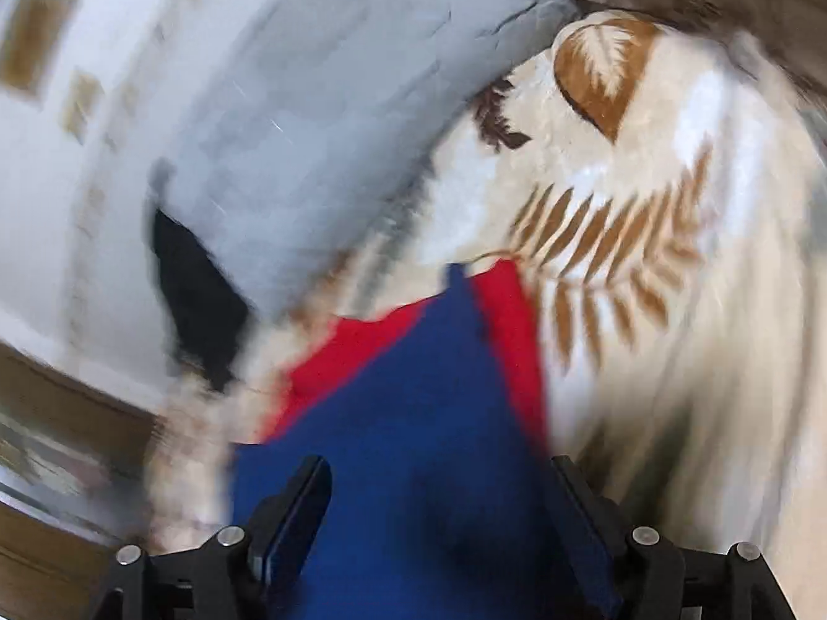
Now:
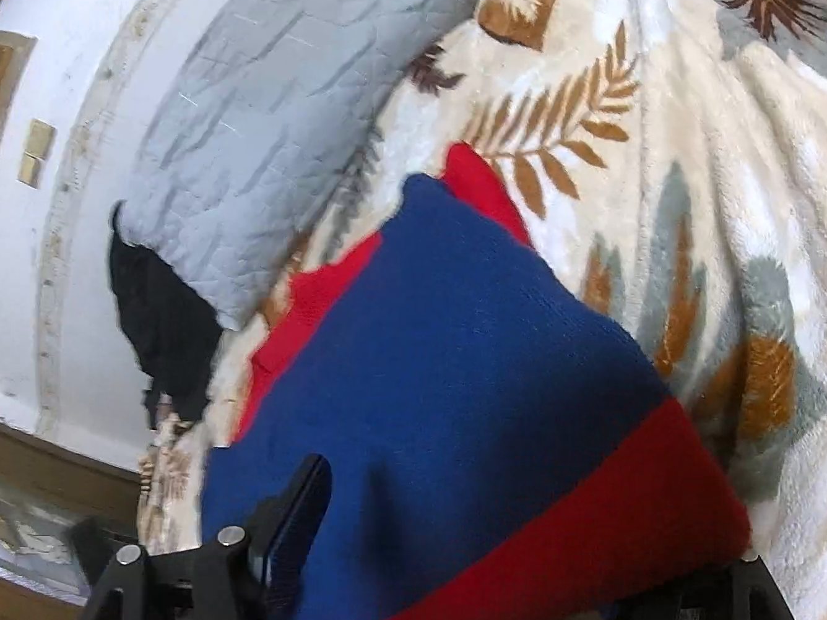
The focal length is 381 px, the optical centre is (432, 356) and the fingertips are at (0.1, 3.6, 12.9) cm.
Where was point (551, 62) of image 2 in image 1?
[620, 164]
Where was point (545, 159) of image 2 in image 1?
[585, 302]
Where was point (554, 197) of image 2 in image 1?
[581, 356]
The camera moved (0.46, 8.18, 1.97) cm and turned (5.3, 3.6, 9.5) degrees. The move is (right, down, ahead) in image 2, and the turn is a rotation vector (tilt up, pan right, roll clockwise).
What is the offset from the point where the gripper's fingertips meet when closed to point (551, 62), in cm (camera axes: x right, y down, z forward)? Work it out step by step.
In image 1: (620, 164)
Lens distortion: too large to triangulate
Estimated depth ~ 19.0 cm
Right of the camera ~ 8.0 cm
Down from the camera ~ -19.7 cm
From the fingertips = (right, down, depth) - fingertips = (8.0, -19.7, 19.0) - (0.1, 3.6, 12.9) = (7.9, -23.3, 6.1) cm
Would closing now pinch that exact spot? no
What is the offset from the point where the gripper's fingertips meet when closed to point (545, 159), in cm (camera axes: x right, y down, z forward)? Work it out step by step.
In image 1: (585, 302)
Lens distortion: too large to triangulate
Estimated depth ~ 17.6 cm
Right of the camera ~ 6.0 cm
Down from the camera ~ -10.4 cm
From the fingertips = (right, down, depth) - fingertips = (6.0, -10.4, 17.6) - (0.1, 3.6, 12.9) = (5.9, -14.0, 4.7) cm
Would closing now pinch that exact spot? no
